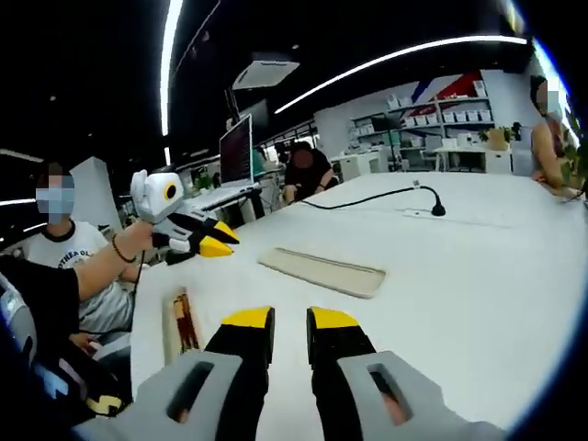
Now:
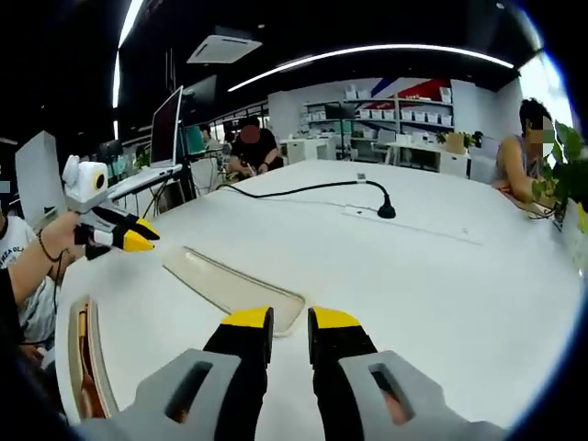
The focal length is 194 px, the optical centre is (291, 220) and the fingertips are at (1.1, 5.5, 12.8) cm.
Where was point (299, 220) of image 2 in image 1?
[371, 223]
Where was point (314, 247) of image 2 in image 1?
[386, 240]
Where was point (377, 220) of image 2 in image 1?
[431, 218]
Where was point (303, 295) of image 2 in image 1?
[385, 270]
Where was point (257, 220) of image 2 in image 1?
[334, 226]
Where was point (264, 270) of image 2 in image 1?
[350, 258]
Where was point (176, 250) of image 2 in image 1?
[270, 250]
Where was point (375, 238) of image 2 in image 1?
[431, 233]
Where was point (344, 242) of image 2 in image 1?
[408, 234]
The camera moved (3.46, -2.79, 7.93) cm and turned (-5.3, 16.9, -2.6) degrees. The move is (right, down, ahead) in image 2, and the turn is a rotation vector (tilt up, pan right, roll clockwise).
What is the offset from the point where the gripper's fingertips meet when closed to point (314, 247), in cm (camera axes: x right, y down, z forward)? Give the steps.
Same point in image 1: (386, 240)
Lens distortion: too large to triangulate
Estimated depth ≈ 27.1 cm
Right of the camera = (x − centre x) × depth / focal length = (314 − 291) × 27.1 / 194 = 3.2 cm
Down from the camera = (y − centre y) × depth / focal length = (247 − 220) × 27.1 / 194 = 3.8 cm
From the fingertips = (right, down, depth) − fingertips = (3.2, 3.8, 27.1) − (1.1, 5.5, 12.8) = (2.1, -1.7, 14.3) cm
Between the fingers? no
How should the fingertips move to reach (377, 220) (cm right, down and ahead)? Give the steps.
Same point in image 1: (431, 218)
Lens distortion: too large to triangulate
Estimated depth ≈ 32.8 cm
Right of the camera ≈ 15.5 cm
Down from the camera ≈ -0.1 cm
From the fingertips = (right, down, depth) − fingertips = (15.5, -0.1, 32.8) − (1.1, 5.5, 12.8) = (14.4, -5.6, 20.0) cm
Between the fingers? no
